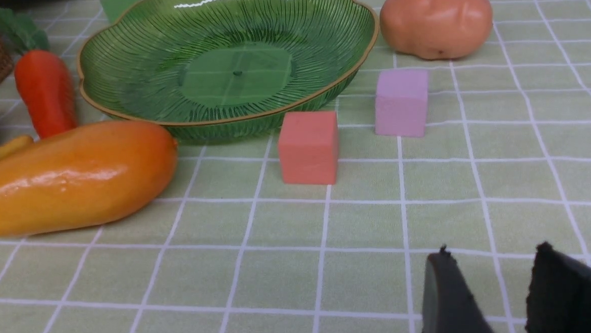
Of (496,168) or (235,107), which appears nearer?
(496,168)

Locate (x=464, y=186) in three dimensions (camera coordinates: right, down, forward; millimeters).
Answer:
(108, 13, 288)

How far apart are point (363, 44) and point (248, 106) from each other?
10.6 centimetres

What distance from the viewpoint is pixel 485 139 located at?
0.317 m

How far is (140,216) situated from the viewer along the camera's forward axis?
0.996 ft

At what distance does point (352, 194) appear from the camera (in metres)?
0.295

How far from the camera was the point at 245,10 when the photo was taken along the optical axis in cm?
46.7

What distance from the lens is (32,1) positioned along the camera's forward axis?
60.5 cm

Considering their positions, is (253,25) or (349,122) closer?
(349,122)

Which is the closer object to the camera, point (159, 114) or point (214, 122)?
point (214, 122)

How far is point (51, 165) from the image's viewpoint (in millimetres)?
266

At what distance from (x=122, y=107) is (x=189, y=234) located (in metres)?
0.144

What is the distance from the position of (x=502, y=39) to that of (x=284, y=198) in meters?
0.262

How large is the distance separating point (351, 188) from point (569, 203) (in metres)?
0.131

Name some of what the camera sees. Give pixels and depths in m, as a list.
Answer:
- mango [77, 178]: 0.263 m

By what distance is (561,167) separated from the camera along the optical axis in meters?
0.289

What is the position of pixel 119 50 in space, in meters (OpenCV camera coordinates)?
(-0.158, -0.104, 0.422)

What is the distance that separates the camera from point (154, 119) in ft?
1.210
